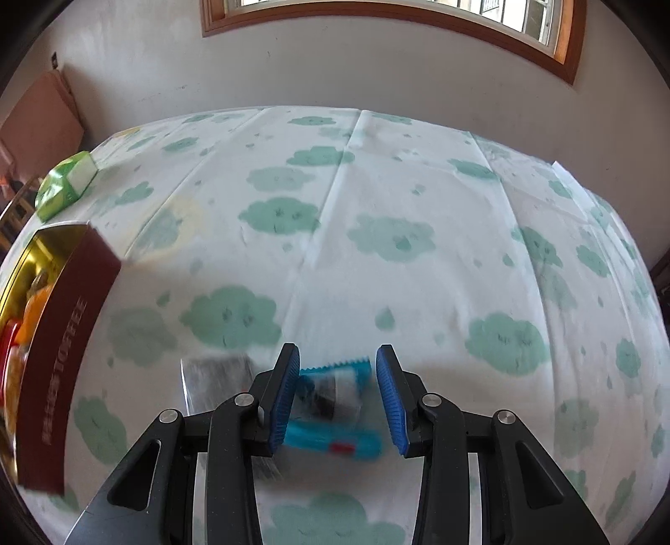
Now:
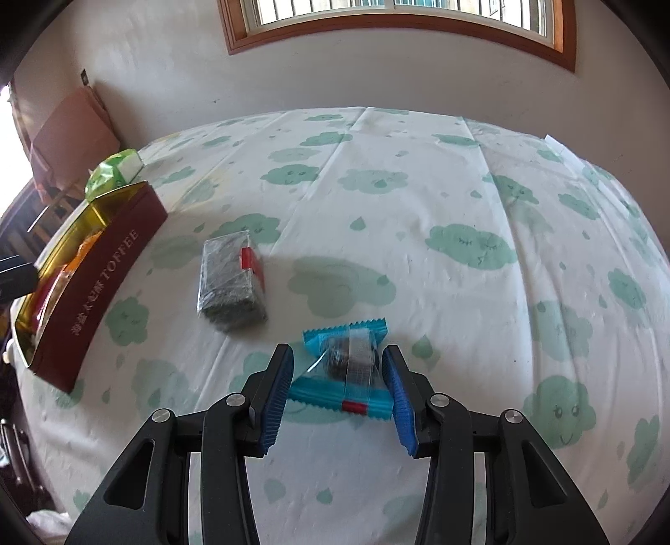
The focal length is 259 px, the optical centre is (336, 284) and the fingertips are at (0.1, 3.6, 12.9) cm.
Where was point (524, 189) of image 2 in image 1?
[548, 245]
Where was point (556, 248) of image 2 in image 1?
[579, 328]
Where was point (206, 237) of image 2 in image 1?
[176, 322]
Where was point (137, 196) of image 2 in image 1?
[79, 248]
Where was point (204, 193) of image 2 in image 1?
[165, 232]
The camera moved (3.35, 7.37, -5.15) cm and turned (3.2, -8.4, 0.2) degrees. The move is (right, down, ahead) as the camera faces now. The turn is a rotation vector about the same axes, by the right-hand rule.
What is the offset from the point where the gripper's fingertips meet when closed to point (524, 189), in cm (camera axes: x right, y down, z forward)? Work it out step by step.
In image 1: (548, 245)
Lens distortion: too large to triangulate
Estimated depth ≈ 21.1 cm
Right of the camera ≈ 20.5 cm
Down from the camera ≈ -10.3 cm
From the fingertips = (right, down, depth) − fingertips = (20.5, -10.3, 21.1) − (0.1, 3.6, 12.9) = (20.4, -13.9, 8.2) cm
Would closing now pinch that exact spot? no
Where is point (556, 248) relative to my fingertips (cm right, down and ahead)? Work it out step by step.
In image 1: (579, 328)
Lens distortion: too large to triangulate
Estimated depth ≈ 15.9 cm
Right of the camera ≈ 18.8 cm
Down from the camera ≈ -3.1 cm
From the fingertips = (right, down, depth) − fingertips = (18.8, -3.1, 15.9) − (0.1, 3.6, 12.9) = (18.7, -6.7, 3.0) cm
Would closing now pinch that exact spot? no
